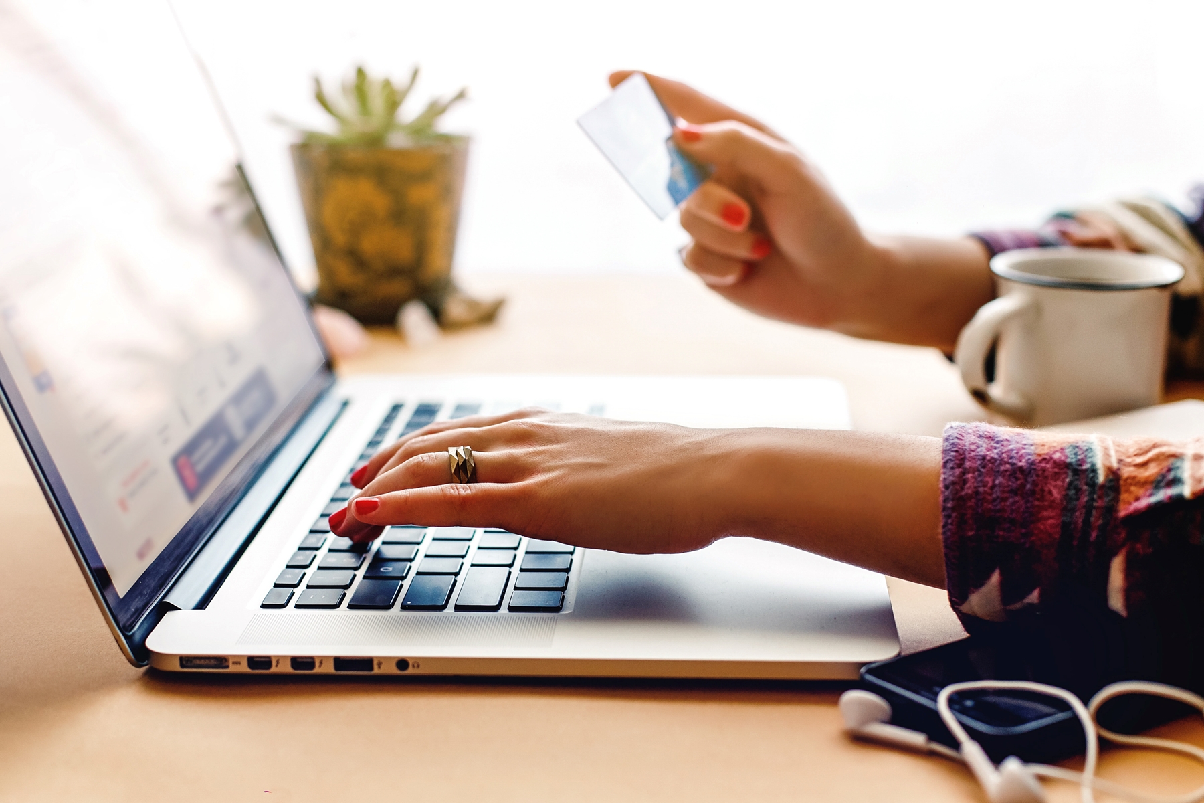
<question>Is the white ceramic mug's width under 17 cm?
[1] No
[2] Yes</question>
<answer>[2] Yes</answer>
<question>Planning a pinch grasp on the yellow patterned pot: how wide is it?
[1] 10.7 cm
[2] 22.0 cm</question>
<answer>[1] 10.7 cm</answer>
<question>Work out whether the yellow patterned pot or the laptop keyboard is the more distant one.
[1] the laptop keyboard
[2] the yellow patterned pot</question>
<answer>[2] the yellow patterned pot</answer>
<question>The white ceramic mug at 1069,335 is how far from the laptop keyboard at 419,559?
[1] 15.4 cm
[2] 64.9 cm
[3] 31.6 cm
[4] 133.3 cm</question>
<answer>[3] 31.6 cm</answer>
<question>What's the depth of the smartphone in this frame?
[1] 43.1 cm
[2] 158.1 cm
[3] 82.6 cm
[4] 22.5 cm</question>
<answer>[1] 43.1 cm</answer>
